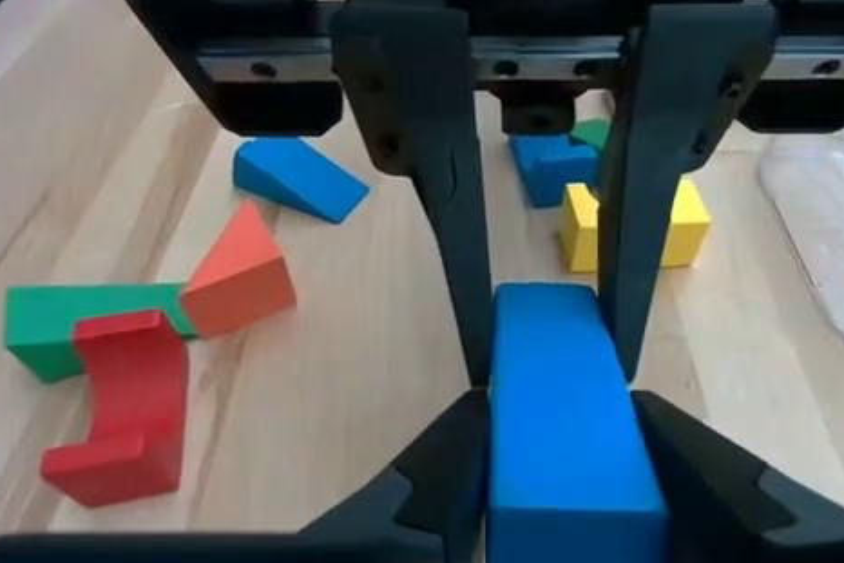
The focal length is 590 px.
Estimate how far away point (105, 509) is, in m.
0.20
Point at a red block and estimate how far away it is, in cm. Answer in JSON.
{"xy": [124, 466], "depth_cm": 18.3}
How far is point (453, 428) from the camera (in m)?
0.09
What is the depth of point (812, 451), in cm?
22.3
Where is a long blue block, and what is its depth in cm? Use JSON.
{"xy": [555, 162], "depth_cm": 28.5}
